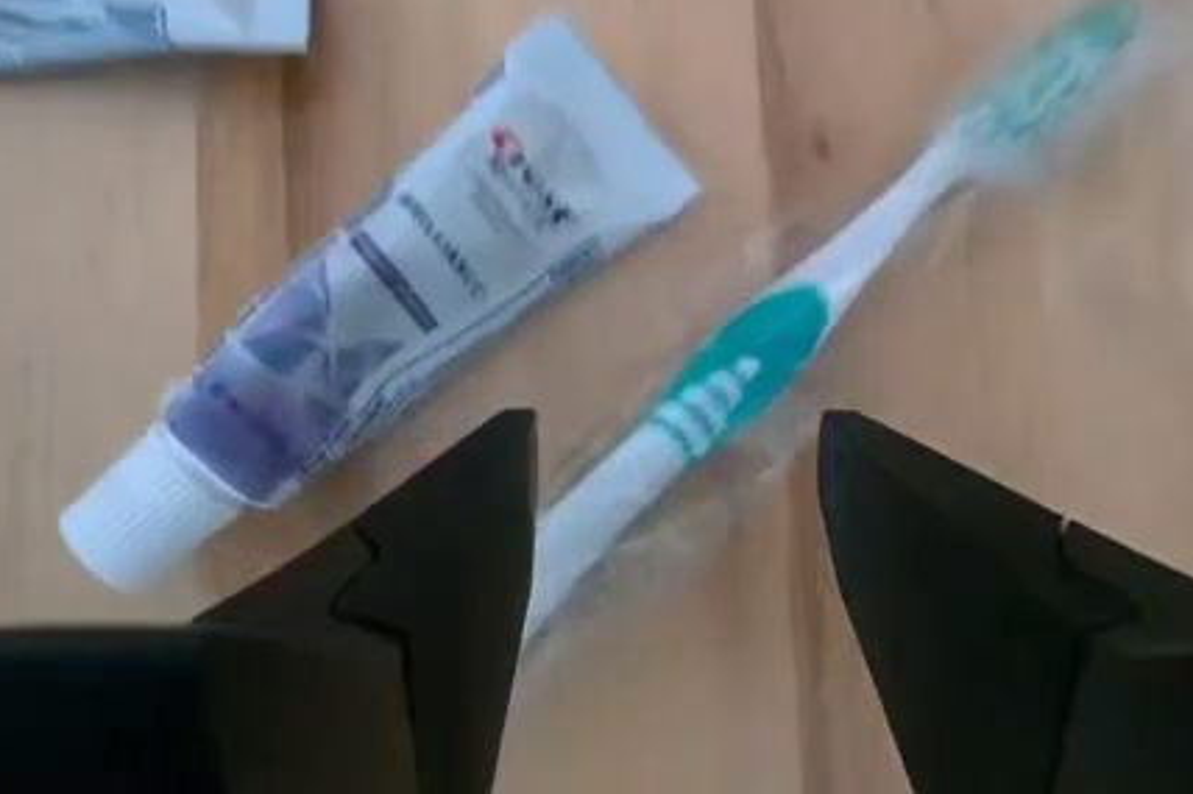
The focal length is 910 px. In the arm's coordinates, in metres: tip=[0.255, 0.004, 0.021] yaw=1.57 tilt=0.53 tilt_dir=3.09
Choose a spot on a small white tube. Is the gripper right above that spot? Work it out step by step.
Small white tube: pixel (380, 299)
Going straight down, the gripper lands at: (664, 459)
Offset right in the image ≈ -0.041 m
Offset up in the image ≈ 0.022 m
Image right, in the arm's axes = (cos(yaw), sin(yaw)) = (cos(1.57), sin(1.57)) = (0.001, 1.000)
Image up, in the arm's axes = (-sin(yaw), cos(yaw)) = (-1.000, 0.001)
Move = offset right * image right + offset up * image up = -0.041 * (0.001, 1.000) + 0.022 * (-1.000, 0.001) = (-0.022, -0.041) m
Target = tip + move = (0.255, 0.004) + (-0.022, -0.041) = (0.233, -0.037) m
Length of the move = sqrt((-0.022)^2 + (-0.041)^2) = 0.047 m
Lined up (within 0.02 m)? 0.047 >= 0.02, so no
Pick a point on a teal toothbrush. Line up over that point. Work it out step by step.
Teal toothbrush: pixel (820, 335)
Going straight down, the gripper lands at: (664, 459)
Offset right in the image ≈ 0.025 m
Offset up in the image ≈ 0.019 m
Image right, in the arm's axes = (cos(yaw), sin(yaw)) = (cos(1.57), sin(1.57)) = (0.001, 1.000)
Image up, in the arm's axes = (-sin(yaw), cos(yaw)) = (-1.000, 0.001)
Move = offset right * image right + offset up * image up = 0.025 * (0.001, 1.000) + 0.019 * (-1.000, 0.001) = (-0.019, 0.025) m
Target = tip + move = (0.255, 0.004) + (-0.019, 0.025) = (0.236, 0.029) m
Length of the move = sqrt((-0.019)^2 + 0.025^2) = 0.031 m
Lined up to begin with (within 0.02 m)? 0.031 >= 0.02, so no
